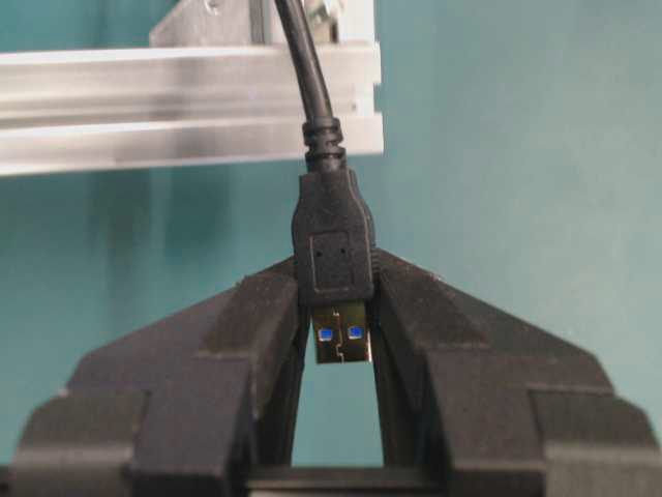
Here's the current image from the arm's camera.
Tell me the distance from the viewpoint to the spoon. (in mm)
Can't see any spoon.
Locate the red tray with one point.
No red tray in this image.
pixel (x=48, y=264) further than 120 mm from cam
Yes.
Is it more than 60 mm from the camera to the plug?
Yes.
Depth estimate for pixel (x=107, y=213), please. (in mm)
198
